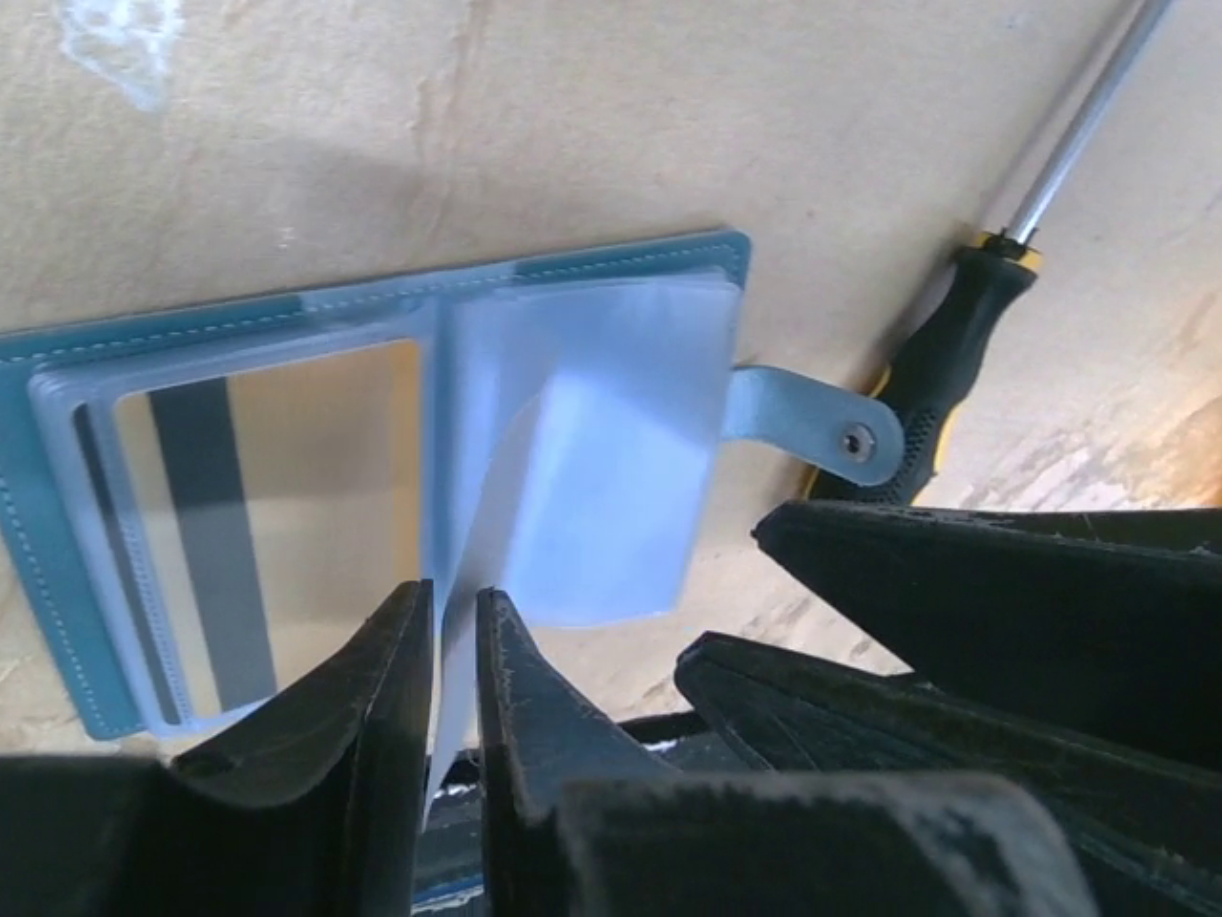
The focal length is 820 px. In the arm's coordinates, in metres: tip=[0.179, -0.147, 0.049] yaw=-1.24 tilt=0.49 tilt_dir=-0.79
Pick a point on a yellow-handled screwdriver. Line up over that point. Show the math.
Yellow-handled screwdriver: at (932, 373)
Going straight down, the gripper lands at: (377, 475)
Gap right in the picture ≈ 0.156 m
Gap up in the picture ≈ -0.003 m
Picture right, in the arm's axes = (cos(yaw), sin(yaw)) = (cos(-1.24), sin(-1.24)) = (0.325, -0.946)
Picture up, in the arm's axes = (-sin(yaw), cos(yaw)) = (0.946, 0.325)
Move = gap right × picture right + gap up × picture up = 0.156 × (0.325, -0.946) + (-0.003) × (0.946, 0.325) = (0.048, -0.149) m
Goal = tip + move = (0.179, -0.147) + (0.048, -0.149) = (0.227, -0.296) m
Length of the move = √(0.048² + (-0.149)²) = 0.157 m
Lined up before moving (within 0.02 m)? 0.157 ≥ 0.02, so no
